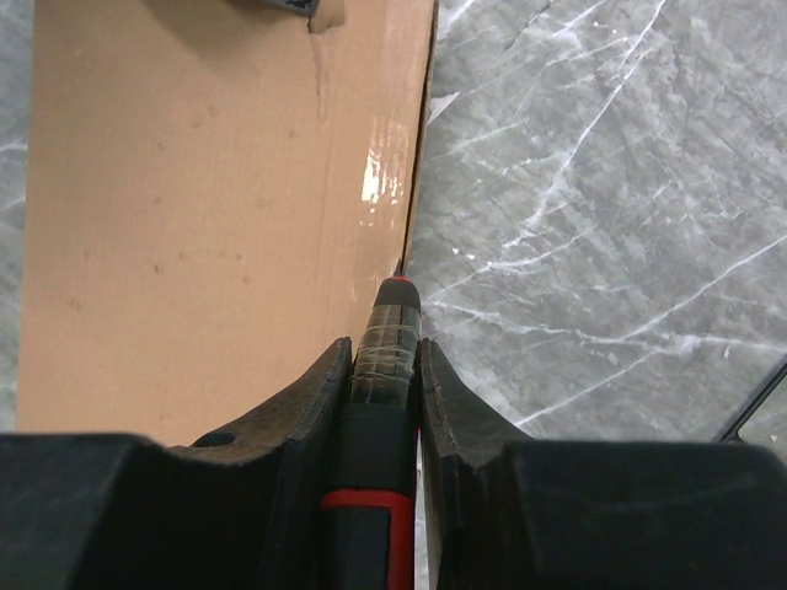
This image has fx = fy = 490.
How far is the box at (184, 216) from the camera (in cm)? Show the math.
Physical size ≈ 18.0 cm
Opposite edges: (27, 209), (407, 226)
Size in pixels = √((407 - 27)² + (226 - 209)²) = 380 px
Distance from the camera = focal length × physical size / size in pixels = 490 × 18.0 / 380 = 23.2 cm
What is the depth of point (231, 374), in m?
0.243
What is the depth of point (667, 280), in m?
0.327
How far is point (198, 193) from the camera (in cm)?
23.2
